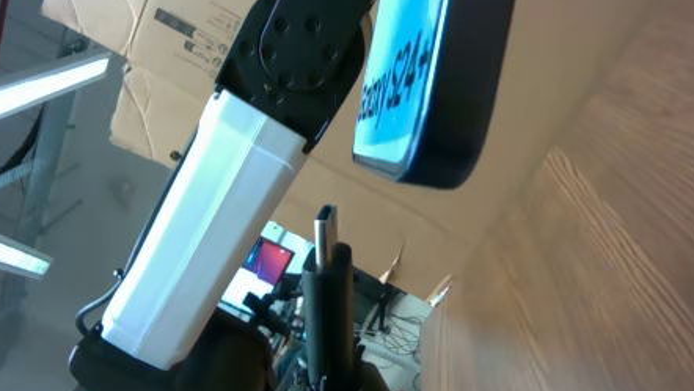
<question>At what distance from the camera does pixel (633, 350) appear (millimeters)? Leave out the unit.</question>
<answer>445</answer>
<question>At what distance from the camera does pixel (672, 25) appear (millimeters)? Leave out the unit.</question>
<answer>643</answer>
<question>At what distance from the camera does pixel (300, 214) appear (millimeters)? Leave out the unit.</question>
<answer>956</answer>
<question>At what distance from the camera does pixel (619, 22) appear (millimeters)? Leave out the unit.</question>
<answer>743</answer>
<question>At what distance from the camera does pixel (636, 145) appear (millimeters)? Leave out the unit.</question>
<answer>593</answer>
<question>At what distance from the camera does pixel (66, 82) appear (millimeters)? Leave out the unit.</question>
<answer>3553</answer>
<question>Pixel (617, 137) — depth (millimeters)? Leave out the unit.</question>
<answer>642</answer>
<question>Now find how far pixel (619, 22) is from pixel (617, 137). Give it in millimeters. Leave out the unit.</question>
<answer>214</answer>
